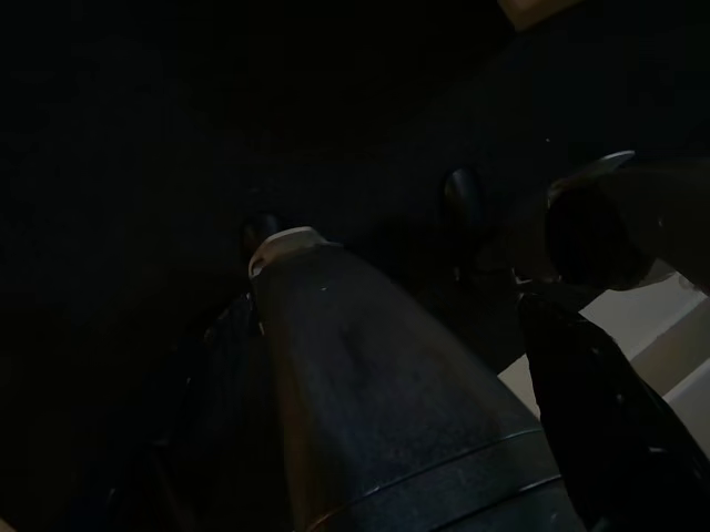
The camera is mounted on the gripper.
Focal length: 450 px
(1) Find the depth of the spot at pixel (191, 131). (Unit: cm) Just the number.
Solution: 59.4
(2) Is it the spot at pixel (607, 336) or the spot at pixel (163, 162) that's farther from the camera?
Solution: spot at pixel (163, 162)
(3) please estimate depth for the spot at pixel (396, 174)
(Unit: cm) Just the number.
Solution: 66.2
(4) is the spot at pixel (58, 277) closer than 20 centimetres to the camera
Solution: nope
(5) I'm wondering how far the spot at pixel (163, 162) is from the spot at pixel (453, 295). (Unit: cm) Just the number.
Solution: 45.6
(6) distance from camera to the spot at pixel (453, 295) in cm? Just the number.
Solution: 70.4
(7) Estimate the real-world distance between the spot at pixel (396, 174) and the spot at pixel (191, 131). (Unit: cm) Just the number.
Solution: 28.7
